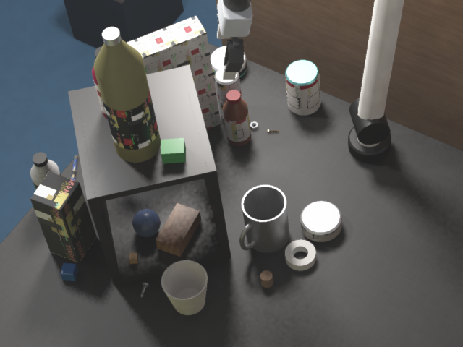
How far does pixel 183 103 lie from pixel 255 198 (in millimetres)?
266

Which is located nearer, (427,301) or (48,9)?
(427,301)

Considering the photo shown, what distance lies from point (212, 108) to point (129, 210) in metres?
0.296

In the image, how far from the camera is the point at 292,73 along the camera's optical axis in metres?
2.760

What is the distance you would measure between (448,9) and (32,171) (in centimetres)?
93.6

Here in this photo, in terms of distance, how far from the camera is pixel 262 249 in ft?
8.576

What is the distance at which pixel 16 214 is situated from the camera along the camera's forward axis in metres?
3.921

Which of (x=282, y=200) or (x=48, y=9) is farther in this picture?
(x=48, y=9)

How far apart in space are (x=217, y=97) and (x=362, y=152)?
0.380 m

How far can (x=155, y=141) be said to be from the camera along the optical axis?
239.2 cm

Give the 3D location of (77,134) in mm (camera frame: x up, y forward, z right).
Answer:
(75, 2462, -299)

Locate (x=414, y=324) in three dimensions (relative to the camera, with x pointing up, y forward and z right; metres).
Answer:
(-0.296, 2.489, 0.359)

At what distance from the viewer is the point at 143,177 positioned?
238.5 cm

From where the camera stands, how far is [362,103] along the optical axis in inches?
103.10

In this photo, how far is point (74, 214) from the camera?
2555 mm

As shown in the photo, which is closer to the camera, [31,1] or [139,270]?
[139,270]

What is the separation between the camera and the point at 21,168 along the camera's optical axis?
402.6 cm
